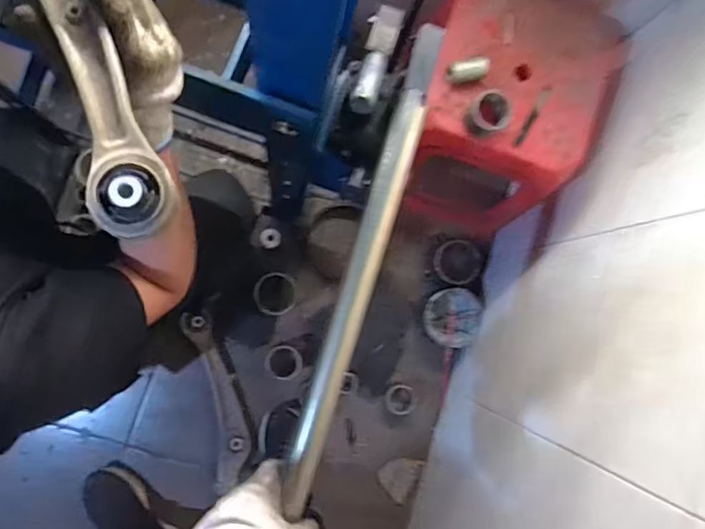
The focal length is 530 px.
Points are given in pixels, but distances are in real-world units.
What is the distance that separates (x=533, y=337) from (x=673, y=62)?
0.45 metres

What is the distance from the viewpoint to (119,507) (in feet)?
3.47

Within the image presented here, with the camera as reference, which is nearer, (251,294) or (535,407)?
(535,407)

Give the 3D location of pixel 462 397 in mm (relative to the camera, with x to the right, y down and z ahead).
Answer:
(217, 263, 1046)

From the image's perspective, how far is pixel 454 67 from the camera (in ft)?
2.49

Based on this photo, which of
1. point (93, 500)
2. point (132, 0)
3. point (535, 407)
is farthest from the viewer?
point (93, 500)

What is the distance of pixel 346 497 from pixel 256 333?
39.9 cm

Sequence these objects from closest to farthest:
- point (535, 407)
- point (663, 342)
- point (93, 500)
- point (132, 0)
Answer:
point (132, 0) < point (663, 342) < point (535, 407) < point (93, 500)

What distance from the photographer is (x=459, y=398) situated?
106.0cm

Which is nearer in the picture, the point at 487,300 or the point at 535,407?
the point at 535,407

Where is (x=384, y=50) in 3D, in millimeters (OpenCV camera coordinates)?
(31, -205, 508)

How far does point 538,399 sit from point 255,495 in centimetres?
48.3

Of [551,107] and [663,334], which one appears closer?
[663,334]

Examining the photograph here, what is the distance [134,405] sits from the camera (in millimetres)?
1092

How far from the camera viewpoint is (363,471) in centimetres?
113.6

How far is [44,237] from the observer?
919mm

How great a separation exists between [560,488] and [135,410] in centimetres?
82.3

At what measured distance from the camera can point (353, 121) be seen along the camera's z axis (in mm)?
651

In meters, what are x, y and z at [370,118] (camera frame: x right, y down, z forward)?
(0.021, -0.179, 0.647)

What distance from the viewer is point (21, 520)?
1.07 m

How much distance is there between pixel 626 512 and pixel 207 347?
2.567 ft

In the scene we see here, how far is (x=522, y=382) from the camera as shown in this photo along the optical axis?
852mm

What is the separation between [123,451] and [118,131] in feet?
2.85
